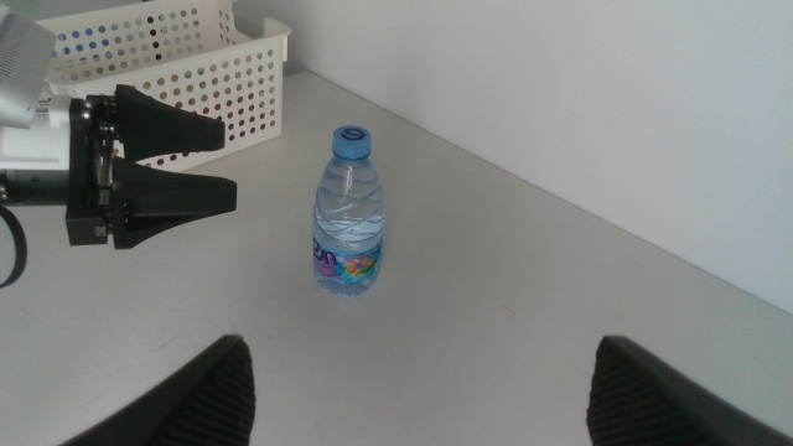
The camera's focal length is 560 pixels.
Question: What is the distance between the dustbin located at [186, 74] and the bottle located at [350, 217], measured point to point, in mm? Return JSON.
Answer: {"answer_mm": 264}

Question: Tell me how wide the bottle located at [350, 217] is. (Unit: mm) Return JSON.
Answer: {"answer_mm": 59}

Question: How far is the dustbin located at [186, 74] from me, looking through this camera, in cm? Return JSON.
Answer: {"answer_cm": 58.6}

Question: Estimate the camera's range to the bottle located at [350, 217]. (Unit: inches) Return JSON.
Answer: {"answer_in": 18.2}

